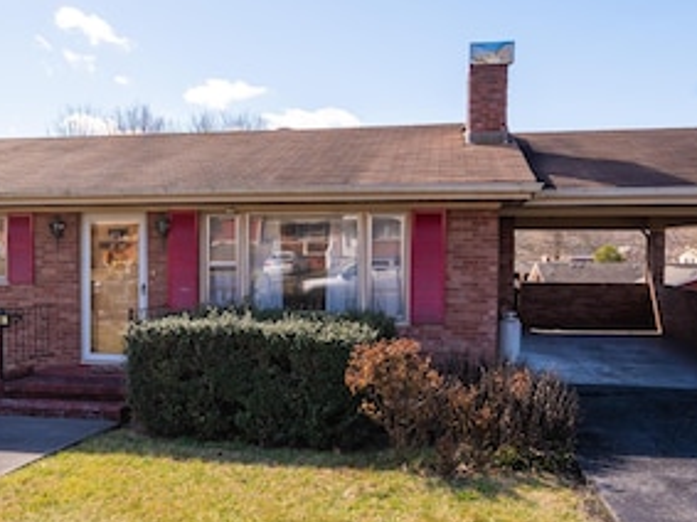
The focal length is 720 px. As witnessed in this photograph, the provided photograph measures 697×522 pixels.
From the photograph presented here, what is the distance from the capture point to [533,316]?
60.1 ft

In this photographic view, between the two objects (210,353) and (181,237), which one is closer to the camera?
(210,353)

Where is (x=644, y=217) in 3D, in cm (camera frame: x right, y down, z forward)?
(499, -73, 1313)

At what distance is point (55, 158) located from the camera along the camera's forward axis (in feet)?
37.4

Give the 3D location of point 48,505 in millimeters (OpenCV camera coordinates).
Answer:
(-2277, 1853, 5169)

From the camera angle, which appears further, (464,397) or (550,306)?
(550,306)

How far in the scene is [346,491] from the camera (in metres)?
5.77

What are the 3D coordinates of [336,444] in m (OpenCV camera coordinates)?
(-0.15, 1.81, 7.11)

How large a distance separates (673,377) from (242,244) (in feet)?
21.3

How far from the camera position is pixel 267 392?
23.4 ft

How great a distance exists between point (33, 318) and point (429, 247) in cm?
550

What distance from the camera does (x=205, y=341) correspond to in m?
7.29

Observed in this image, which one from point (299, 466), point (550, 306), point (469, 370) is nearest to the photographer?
point (299, 466)

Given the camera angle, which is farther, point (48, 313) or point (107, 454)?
point (48, 313)

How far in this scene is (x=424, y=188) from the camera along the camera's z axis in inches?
335

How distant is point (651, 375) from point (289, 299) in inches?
219

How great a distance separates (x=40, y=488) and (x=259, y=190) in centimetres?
440

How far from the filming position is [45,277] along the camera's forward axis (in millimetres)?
9619

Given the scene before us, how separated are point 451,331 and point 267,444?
2.98 metres

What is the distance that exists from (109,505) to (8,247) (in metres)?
5.74

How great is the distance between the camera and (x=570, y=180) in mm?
9644

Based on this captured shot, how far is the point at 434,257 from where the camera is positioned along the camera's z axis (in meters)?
9.08

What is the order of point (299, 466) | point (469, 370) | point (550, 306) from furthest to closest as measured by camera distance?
point (550, 306)
point (469, 370)
point (299, 466)
